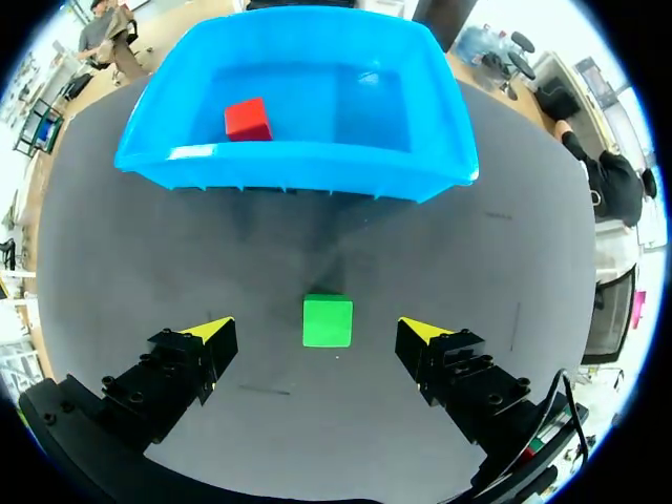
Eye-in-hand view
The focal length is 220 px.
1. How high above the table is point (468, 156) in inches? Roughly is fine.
3
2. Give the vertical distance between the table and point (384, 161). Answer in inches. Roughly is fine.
3
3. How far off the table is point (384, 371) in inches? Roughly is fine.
0
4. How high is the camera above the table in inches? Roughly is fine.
6
